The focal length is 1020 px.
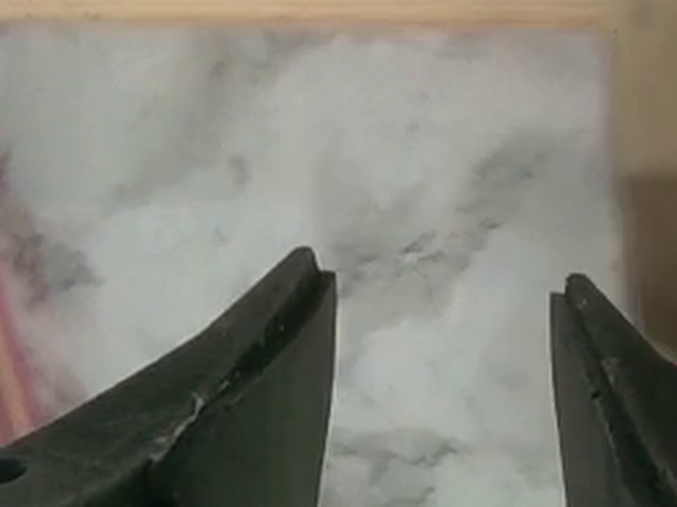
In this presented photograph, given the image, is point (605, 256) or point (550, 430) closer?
point (605, 256)

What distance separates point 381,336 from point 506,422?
0.036m

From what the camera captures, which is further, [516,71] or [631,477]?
[516,71]

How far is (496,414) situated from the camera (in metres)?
0.212

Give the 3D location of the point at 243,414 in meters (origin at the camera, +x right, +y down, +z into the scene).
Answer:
(-0.008, 0.015, 0.098)

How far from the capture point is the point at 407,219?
210 millimetres

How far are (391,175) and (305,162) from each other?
2.8 centimetres

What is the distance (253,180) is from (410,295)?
0.053 metres

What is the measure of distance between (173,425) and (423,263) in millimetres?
125

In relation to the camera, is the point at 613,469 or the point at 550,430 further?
the point at 550,430

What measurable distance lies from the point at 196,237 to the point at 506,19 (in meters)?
0.147

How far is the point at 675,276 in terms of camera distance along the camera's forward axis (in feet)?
0.457

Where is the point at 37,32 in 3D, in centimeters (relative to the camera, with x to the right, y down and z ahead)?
(-8.6, -6.5, 30.5)

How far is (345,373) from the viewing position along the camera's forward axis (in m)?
0.249

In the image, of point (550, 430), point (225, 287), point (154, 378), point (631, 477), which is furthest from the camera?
point (225, 287)

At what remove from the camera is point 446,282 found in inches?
8.17

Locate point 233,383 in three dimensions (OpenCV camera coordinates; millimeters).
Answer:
(-10, 12, 101)

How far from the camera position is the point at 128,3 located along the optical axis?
23.1cm

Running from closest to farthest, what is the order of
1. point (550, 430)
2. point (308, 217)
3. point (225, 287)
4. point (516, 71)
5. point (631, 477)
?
point (631, 477), point (516, 71), point (550, 430), point (308, 217), point (225, 287)

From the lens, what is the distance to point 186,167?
0.884 feet

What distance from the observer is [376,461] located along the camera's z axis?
0.252m

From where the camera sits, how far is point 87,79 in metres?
0.293

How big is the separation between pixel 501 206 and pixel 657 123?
0.190 ft
